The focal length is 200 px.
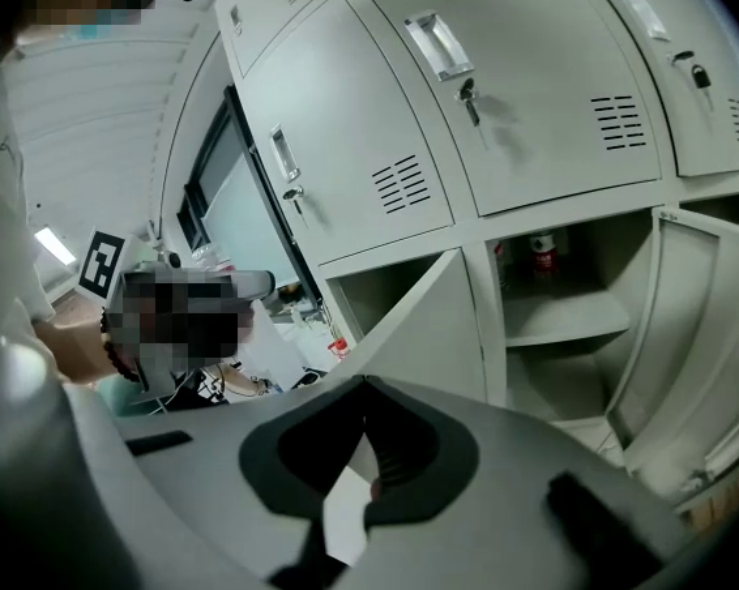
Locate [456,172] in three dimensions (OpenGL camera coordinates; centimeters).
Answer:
(10.5, 14.3, -19.9)

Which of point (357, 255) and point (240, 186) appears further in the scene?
point (240, 186)

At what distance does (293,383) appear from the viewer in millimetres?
1398

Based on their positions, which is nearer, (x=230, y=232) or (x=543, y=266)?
(x=543, y=266)

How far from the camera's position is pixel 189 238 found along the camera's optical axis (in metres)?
2.507

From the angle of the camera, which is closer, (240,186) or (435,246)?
(435,246)

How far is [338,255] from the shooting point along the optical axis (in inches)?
13.49

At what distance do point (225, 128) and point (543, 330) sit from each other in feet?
8.568

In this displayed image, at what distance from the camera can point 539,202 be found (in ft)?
0.564

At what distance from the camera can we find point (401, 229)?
268mm

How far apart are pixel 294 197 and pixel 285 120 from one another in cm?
14.1

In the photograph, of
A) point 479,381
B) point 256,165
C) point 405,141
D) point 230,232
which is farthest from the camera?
point 230,232

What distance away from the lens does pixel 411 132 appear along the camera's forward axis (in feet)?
0.640

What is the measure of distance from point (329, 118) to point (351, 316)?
37.6cm

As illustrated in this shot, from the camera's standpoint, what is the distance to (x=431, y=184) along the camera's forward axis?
21.9 centimetres

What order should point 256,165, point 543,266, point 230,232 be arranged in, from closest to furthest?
point 543,266
point 256,165
point 230,232

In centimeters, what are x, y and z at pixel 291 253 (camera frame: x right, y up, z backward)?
(-58.0, 30.3, -138.7)

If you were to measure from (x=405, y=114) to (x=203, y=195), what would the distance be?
3097 mm

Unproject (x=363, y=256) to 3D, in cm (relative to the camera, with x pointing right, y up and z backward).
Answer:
(-1.0, 6.3, -32.0)

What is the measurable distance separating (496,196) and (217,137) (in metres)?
2.572

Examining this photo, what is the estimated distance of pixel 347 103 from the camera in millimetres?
202

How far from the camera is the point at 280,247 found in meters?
1.531

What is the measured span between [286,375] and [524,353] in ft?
4.731
